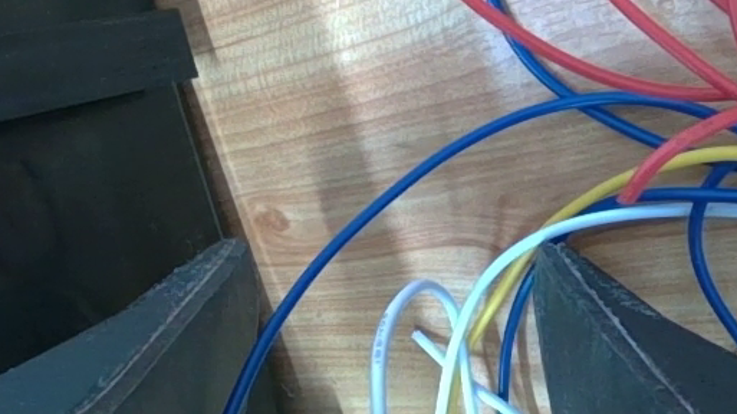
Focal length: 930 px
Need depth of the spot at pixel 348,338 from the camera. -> 18.7 cm.
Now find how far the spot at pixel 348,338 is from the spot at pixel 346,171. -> 3.5 cm.
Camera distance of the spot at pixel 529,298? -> 15.7 cm.
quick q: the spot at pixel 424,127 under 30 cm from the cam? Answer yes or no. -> Yes.
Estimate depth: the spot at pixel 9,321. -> 15.1 cm.
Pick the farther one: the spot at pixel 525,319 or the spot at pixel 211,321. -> The spot at pixel 525,319.
